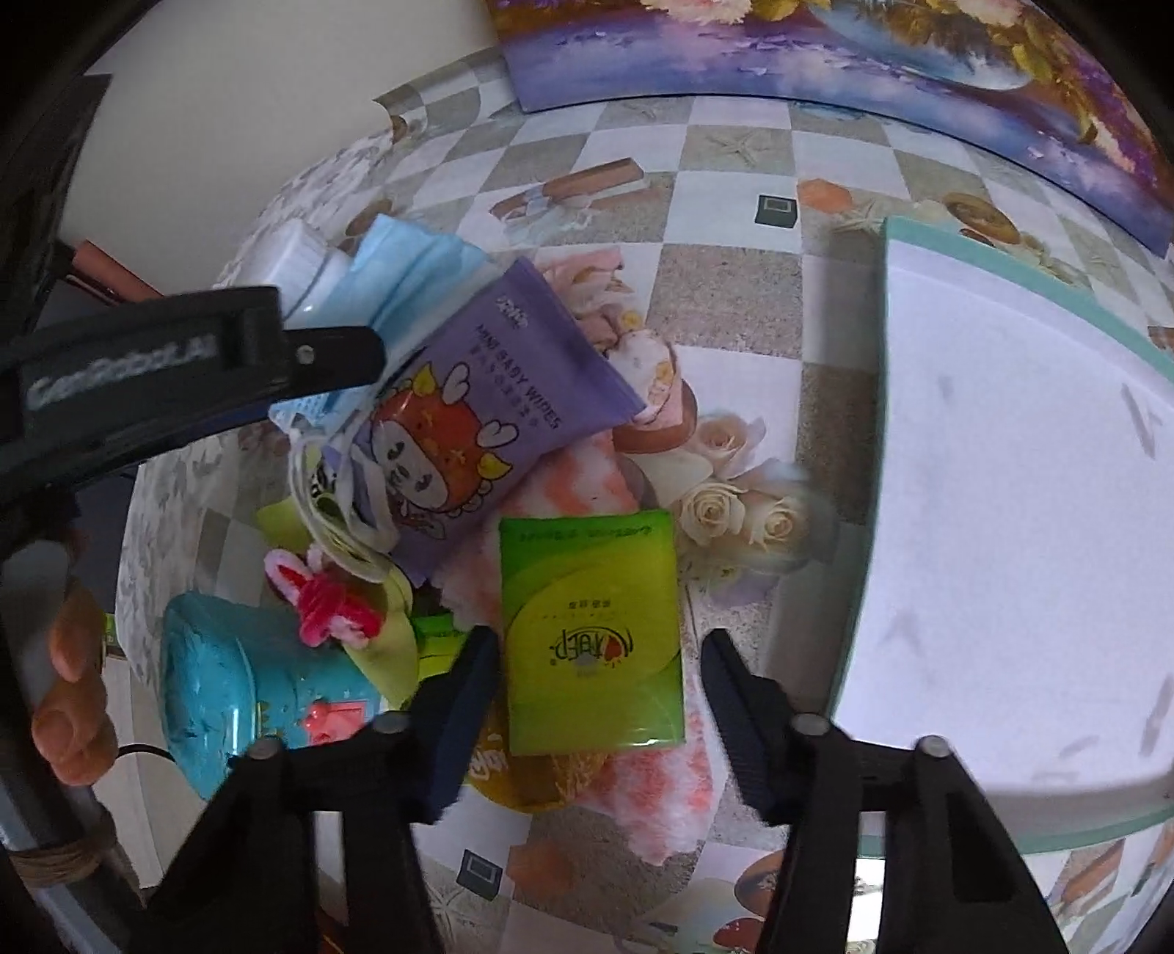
Which side of the blue face mask at pixel (409, 276) would I tap, right or left as seen in the image, to move it farther from the green packet at pixel (588, 588)?

right

Scanning the image column by column from left to right, which do you reach first, the green packet at pixel (588, 588) or the blue face mask at pixel (409, 276)?

the blue face mask

